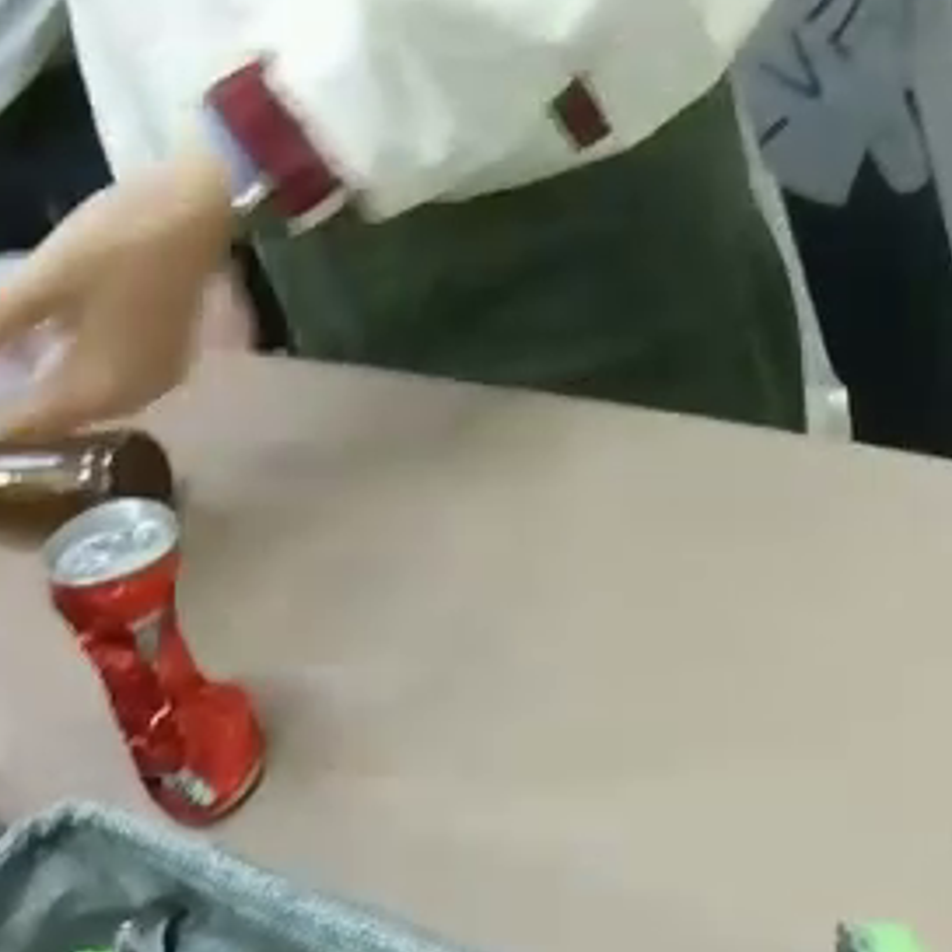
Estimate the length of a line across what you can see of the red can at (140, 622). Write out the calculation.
Real size ≈ 13.2 cm
Opposite edges: (94, 508), (218, 817)
Size in pixels = √((218 − 94)² + (817 − 508)²) = 333 px
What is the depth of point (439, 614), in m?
0.549
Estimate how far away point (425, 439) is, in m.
0.637
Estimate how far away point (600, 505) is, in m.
0.563
